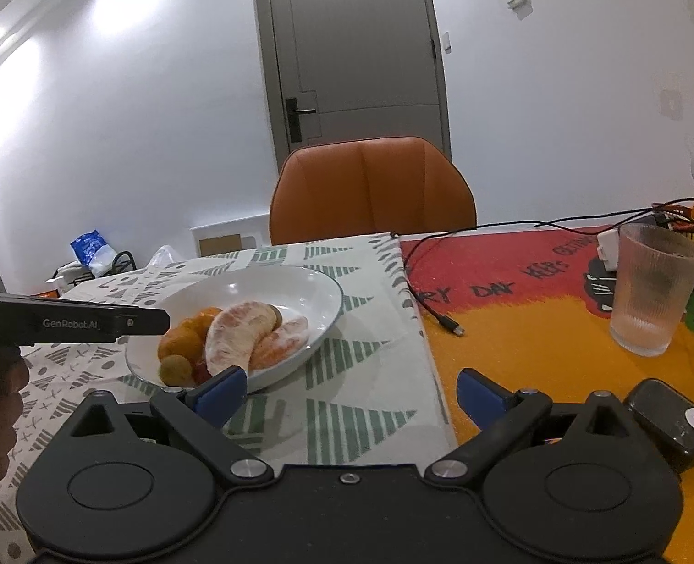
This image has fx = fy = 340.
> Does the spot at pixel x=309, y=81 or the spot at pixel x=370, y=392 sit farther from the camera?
Probably the spot at pixel x=309, y=81.
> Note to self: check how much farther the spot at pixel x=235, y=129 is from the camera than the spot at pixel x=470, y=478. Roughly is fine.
The gap is 1.5 metres.
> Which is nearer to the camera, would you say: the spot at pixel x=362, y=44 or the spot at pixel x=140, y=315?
Going with the spot at pixel x=140, y=315.
